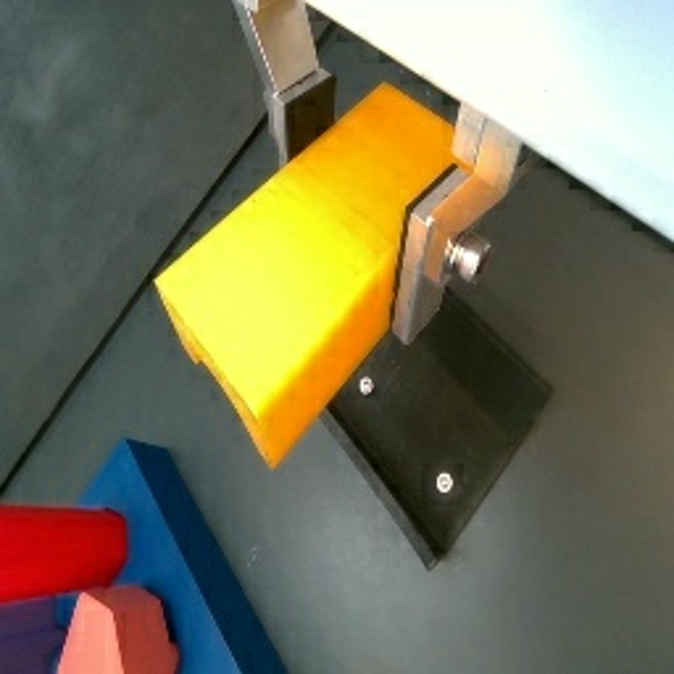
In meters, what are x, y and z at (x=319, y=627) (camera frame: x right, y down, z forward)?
(-0.007, 0.153, 0.290)

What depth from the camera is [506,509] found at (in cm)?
26.9

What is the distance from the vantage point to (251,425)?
121mm

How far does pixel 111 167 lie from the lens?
38.4cm

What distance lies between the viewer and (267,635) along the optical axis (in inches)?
11.76

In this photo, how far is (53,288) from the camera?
391 millimetres

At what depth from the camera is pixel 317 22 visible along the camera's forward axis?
40.8 cm

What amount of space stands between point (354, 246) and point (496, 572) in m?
0.213

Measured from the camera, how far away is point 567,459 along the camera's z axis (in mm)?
264

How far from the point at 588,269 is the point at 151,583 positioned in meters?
0.347

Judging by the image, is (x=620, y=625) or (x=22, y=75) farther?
(x=22, y=75)

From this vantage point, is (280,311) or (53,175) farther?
(53,175)

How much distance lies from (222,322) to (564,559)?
245 millimetres

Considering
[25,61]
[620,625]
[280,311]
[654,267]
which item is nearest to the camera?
[280,311]

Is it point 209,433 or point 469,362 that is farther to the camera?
point 209,433

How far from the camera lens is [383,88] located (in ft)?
0.546

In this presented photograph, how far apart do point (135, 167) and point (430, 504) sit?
1.131ft

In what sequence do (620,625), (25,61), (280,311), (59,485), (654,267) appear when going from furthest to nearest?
(59,485) > (25,61) > (654,267) > (620,625) > (280,311)

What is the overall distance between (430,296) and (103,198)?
36.3 centimetres

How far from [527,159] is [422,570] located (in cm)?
23.2

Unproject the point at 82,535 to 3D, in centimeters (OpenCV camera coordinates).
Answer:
(-16.1, 9.6, 26.6)

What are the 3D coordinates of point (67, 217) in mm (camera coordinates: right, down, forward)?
(-245, -86, 382)

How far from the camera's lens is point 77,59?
36.0 cm
